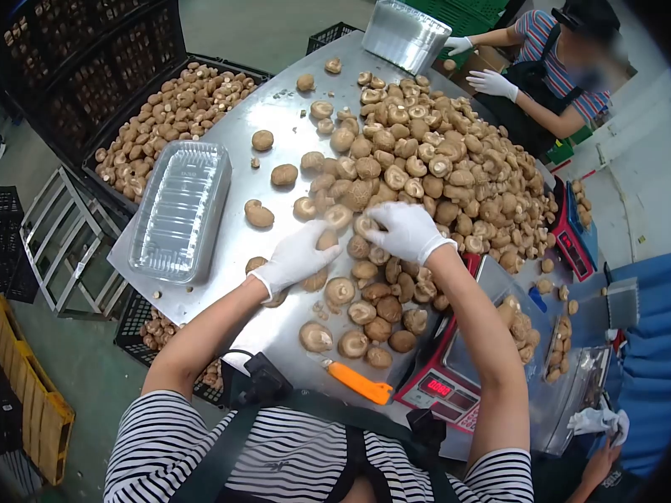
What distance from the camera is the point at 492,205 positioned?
1.549ft

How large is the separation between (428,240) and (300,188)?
27.3cm

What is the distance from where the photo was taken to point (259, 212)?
41.2 centimetres

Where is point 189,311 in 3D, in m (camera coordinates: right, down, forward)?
(-0.248, 0.103, 0.381)

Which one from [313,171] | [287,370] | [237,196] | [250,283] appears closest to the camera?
[250,283]

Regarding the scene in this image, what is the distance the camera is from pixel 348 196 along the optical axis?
436mm

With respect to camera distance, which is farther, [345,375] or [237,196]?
[237,196]

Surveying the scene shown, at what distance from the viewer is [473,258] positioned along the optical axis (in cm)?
45.6

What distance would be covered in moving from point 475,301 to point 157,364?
0.410m

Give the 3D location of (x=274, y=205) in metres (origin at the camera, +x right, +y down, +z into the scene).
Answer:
(-0.114, -0.087, 0.467)

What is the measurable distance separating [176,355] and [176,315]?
13.6cm

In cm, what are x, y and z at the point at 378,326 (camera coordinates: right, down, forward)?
(7.2, 12.5, 41.8)

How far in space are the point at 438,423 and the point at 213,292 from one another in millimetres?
406

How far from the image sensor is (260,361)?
1.031ft

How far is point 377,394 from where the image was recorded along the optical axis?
39.5cm

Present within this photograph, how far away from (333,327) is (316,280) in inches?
3.56

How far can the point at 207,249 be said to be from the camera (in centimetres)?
37.2

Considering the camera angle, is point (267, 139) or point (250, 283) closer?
point (250, 283)

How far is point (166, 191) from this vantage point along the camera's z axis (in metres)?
0.360

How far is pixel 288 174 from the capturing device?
1.471 feet

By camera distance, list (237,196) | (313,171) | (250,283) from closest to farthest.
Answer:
1. (250,283)
2. (237,196)
3. (313,171)

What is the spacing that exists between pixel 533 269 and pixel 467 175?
0.424m

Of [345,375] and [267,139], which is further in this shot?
[267,139]
